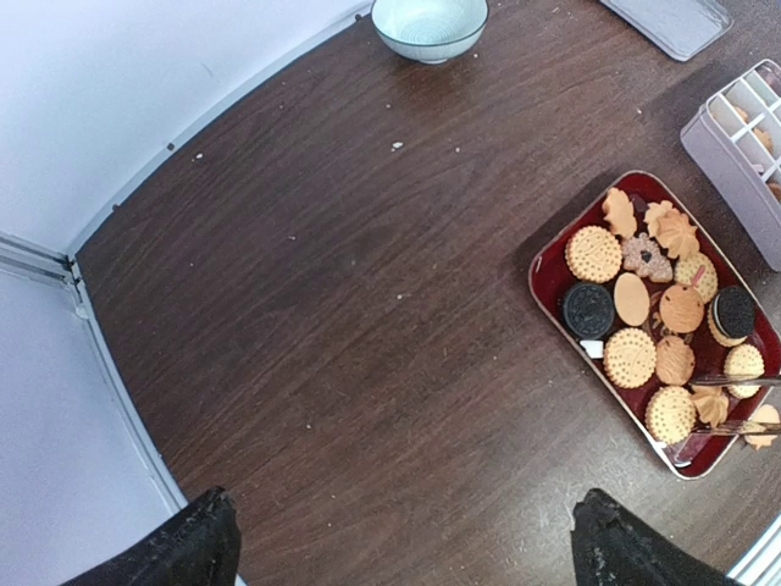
Q: Does the red tray at 692,458 lie on the left-hand or right-hand side of the gripper?
A: right
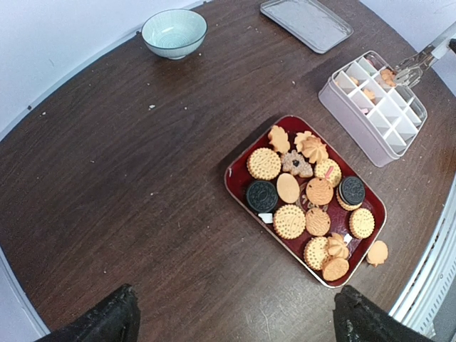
Q: Does the pale ribbed bowl at 174,32 lie on the left-hand or right-hand side of the gripper?
A: left
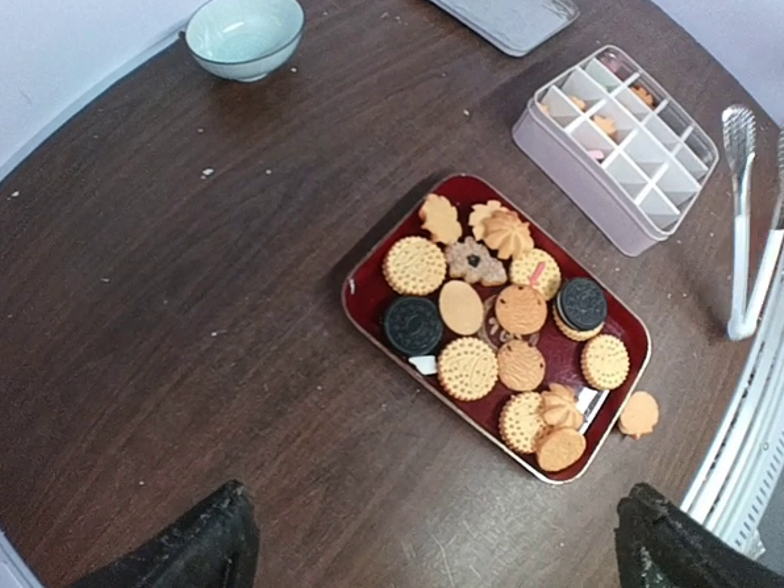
Q: Does the red tray at 366,292 lie on the left-hand or right-hand side of the gripper?
A: left
